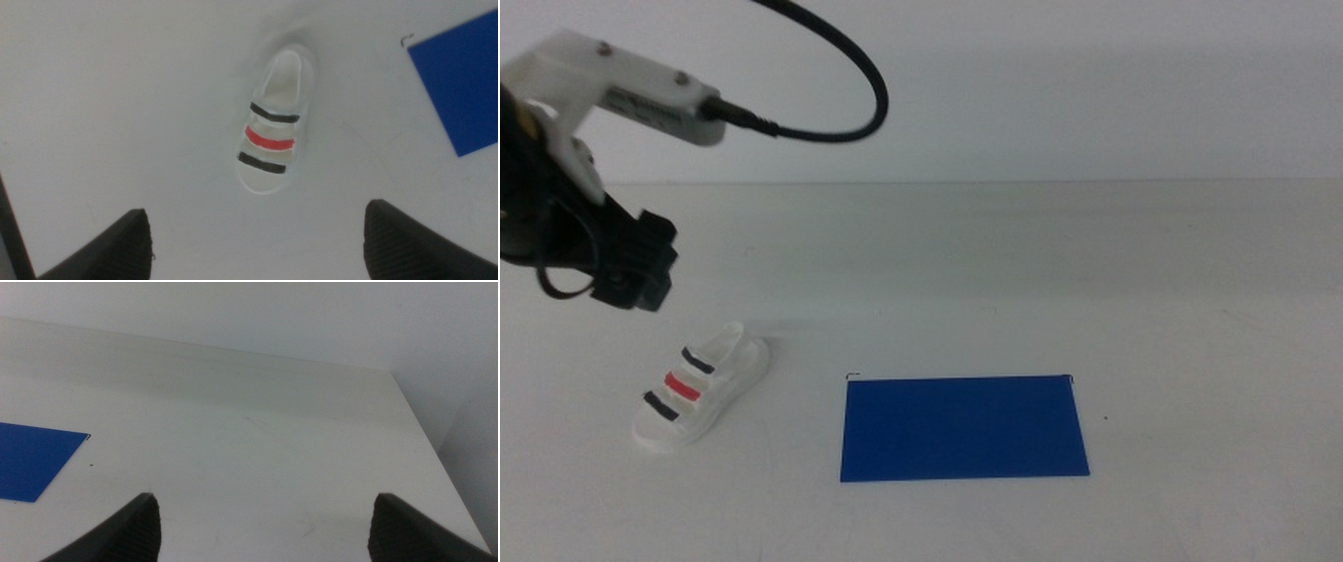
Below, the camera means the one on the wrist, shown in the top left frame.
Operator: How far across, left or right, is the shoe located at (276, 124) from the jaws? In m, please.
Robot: 0.016 m right
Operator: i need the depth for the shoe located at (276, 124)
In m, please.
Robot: Around 0.263 m
